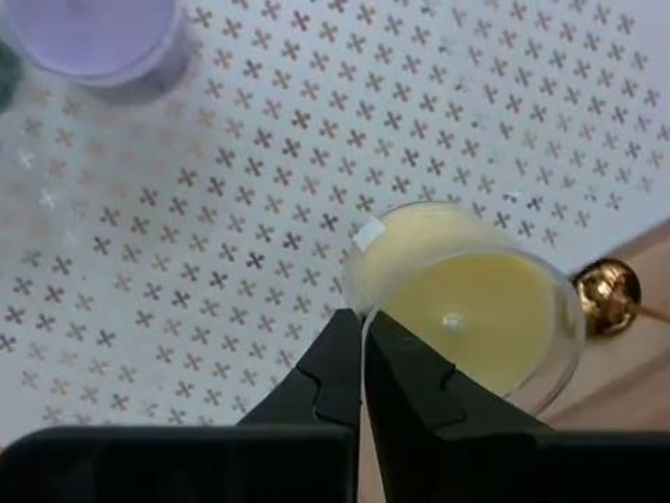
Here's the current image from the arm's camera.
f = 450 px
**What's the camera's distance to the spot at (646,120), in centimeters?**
19.6

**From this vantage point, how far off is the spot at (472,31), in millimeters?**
180

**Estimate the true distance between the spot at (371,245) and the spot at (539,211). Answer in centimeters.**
8.9

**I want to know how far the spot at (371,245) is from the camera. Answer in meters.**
0.145

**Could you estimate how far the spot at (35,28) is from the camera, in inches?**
4.9

